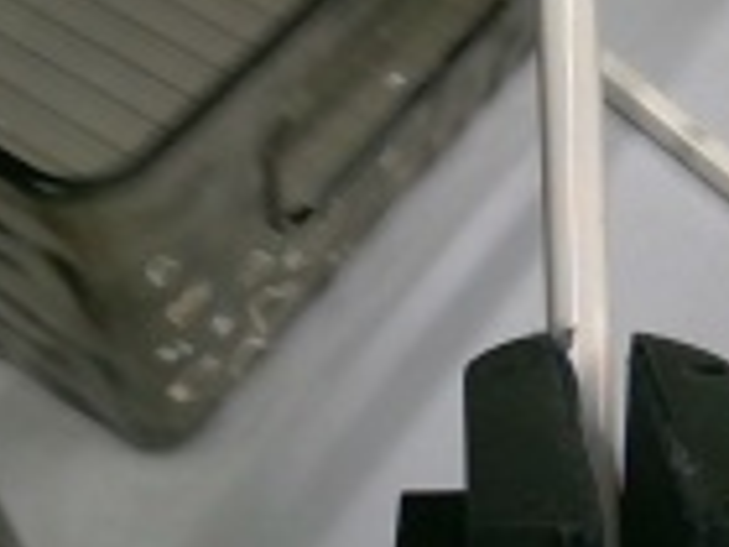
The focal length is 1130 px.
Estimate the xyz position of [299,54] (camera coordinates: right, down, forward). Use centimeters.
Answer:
(-0.9, -3.1, 16.8)

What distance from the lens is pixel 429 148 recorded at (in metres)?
0.239

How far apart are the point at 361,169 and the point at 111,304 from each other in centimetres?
6.2

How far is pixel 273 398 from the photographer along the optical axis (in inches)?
8.56

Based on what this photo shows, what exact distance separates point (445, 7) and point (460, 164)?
0.047 metres

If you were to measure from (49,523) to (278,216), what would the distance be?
0.068 metres

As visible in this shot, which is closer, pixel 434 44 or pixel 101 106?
pixel 434 44

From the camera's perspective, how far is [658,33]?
0.274m

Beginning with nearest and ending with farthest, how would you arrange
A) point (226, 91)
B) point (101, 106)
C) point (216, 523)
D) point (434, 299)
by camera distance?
point (226, 91)
point (216, 523)
point (434, 299)
point (101, 106)

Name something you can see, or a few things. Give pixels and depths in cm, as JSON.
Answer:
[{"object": "chopstick", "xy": [564, 49], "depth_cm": 12.7}]

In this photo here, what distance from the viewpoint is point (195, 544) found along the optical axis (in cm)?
20.1

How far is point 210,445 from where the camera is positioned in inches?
8.33

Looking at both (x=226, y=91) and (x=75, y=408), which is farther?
(x=75, y=408)

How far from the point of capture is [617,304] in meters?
0.231

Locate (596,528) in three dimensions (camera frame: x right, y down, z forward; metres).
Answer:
(0.016, 0.017, 0.073)

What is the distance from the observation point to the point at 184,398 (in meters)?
0.200

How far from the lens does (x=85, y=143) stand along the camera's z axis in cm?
24.9

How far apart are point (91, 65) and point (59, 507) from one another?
0.344ft
